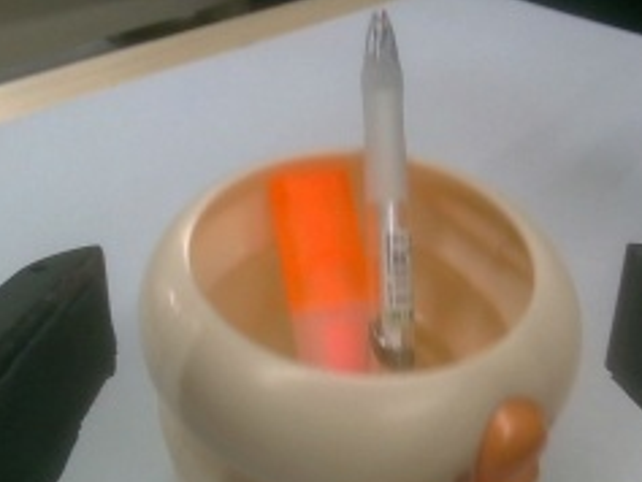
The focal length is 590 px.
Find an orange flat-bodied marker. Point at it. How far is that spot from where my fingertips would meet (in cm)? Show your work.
Where the fingertips would meet: at (354, 275), depth ≈ 11.4 cm
Orange flat-bodied marker: at (321, 266), depth ≈ 15.5 cm
Forward = object depth − fingertip depth = 15.5 − 11.4 = 4.1 cm
Right of the fingertips ≈ -0.5 cm
Down from the fingertips ≈ 0.1 cm
Total distance = √(forward² + right² + down²) = √(4.1² + (-0.5)² + 0.1²) = 4.1 cm
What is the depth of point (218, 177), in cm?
32.9
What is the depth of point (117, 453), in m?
0.20
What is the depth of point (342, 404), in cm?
10.4
